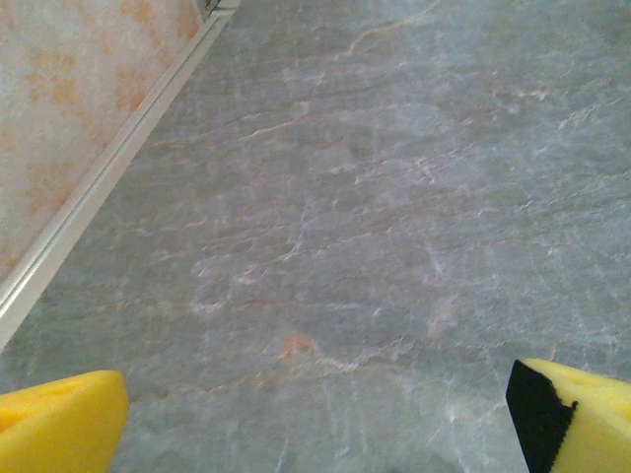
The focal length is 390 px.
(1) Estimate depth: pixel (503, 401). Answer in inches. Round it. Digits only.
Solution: 7
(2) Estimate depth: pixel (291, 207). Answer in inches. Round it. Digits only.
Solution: 10
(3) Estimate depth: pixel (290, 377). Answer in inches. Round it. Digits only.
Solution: 8
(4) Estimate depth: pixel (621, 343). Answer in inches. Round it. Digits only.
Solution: 7
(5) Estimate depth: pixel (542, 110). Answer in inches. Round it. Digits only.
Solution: 11
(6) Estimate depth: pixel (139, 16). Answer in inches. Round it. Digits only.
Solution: 16
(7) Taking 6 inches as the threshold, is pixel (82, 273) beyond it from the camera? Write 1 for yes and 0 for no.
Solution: 1
